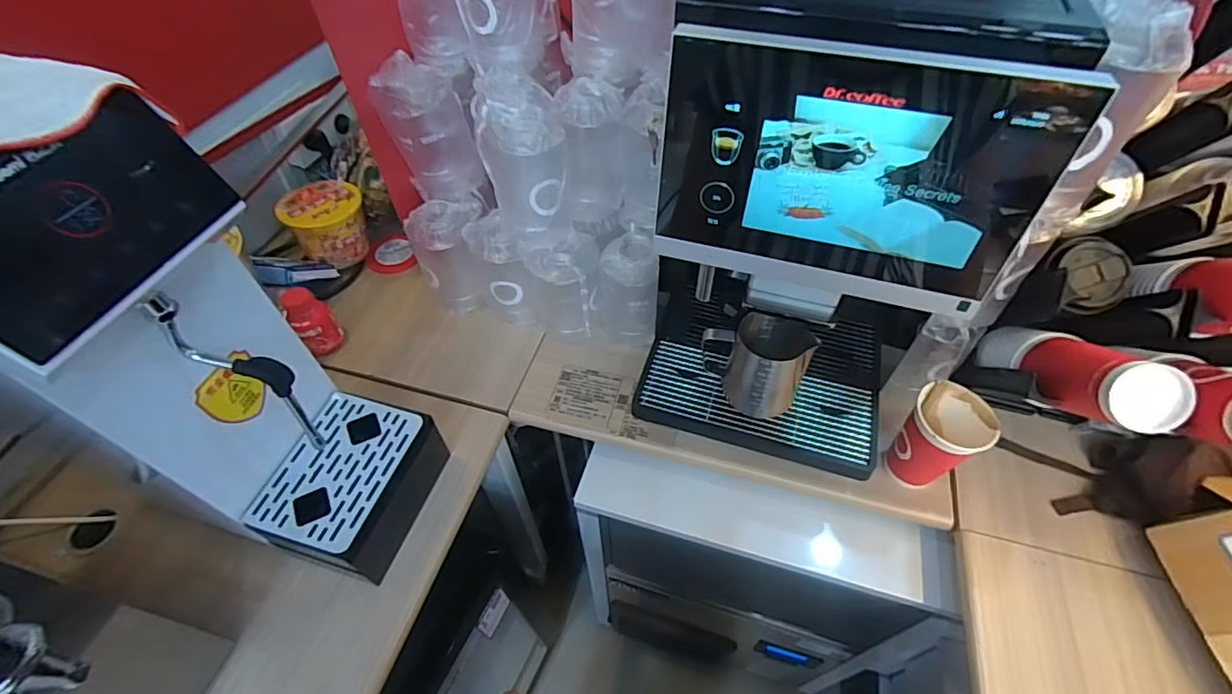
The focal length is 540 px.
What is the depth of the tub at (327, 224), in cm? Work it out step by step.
Opposite edges: (276, 218), (365, 218)
Real size ~ 15.5 cm
Size in the image = 365 - 276 = 89 px
Depth = focal length * real size / size in the image = 540 * 15.5 / 89 = 94.0 cm
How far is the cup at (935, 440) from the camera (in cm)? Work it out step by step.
Opposite edges: (967, 388), (912, 488)
Real size ~ 13.7 cm
Size in the image = sqrt((967 - 912)**2 + (488 - 388)**2) = 114 px
Depth = focal length * real size / size in the image = 540 * 13.7 / 114 = 64.9 cm
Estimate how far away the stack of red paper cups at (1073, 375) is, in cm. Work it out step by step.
Opposite edges: (977, 347), (1193, 412)
Real size ~ 24.9 cm
Size in the image = sqrt((1193 - 977)**2 + (412 - 347)**2) = 226 px
Depth = focal length * real size / size in the image = 540 * 24.9 / 226 = 59.5 cm
